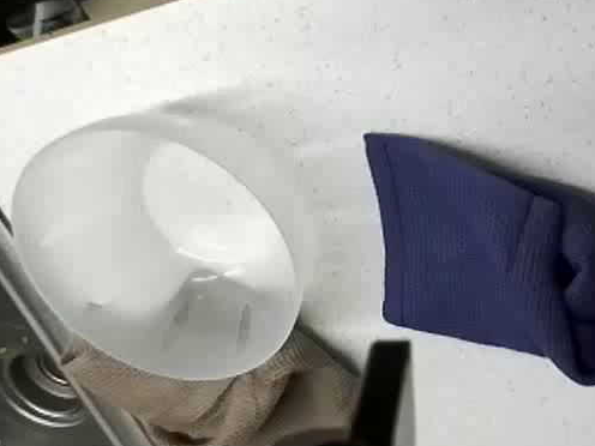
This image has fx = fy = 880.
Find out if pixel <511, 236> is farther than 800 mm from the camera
No
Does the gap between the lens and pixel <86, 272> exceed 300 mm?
Yes
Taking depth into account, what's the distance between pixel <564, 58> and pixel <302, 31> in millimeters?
The vector from pixel <564, 58> to pixel <302, 31> has a length of 172 mm.
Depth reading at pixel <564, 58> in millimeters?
The depth at pixel <564, 58> is 539 mm.
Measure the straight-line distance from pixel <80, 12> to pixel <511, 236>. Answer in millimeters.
Pixel <80, 12> and pixel <511, 236> are 775 mm apart.
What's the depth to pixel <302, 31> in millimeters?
From where the picture was taken, pixel <302, 31> is about 597 mm away.
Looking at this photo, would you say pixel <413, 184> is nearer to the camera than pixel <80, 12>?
Yes
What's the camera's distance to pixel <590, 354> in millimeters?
From where the picture was taken, pixel <590, 354> is about 560 mm away.
